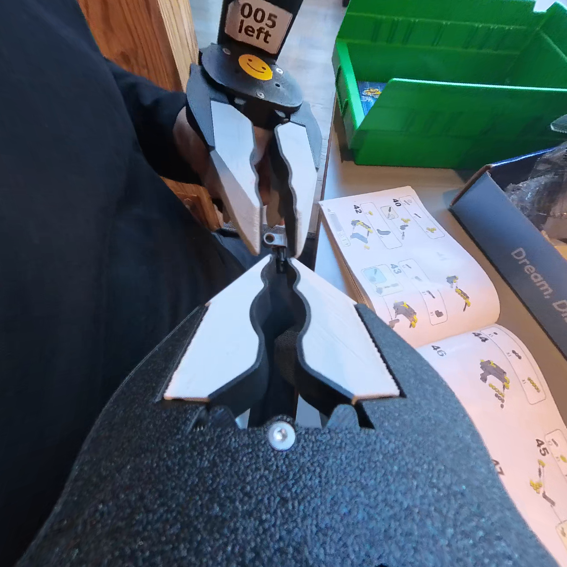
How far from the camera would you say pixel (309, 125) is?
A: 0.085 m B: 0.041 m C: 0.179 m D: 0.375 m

C

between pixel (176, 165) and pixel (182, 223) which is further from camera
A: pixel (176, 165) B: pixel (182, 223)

A

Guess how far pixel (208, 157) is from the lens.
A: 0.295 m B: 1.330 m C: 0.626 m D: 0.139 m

D

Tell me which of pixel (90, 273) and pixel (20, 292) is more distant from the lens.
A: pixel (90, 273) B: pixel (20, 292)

A

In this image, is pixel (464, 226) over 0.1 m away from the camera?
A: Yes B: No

A

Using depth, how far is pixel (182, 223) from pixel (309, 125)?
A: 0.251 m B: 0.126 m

B

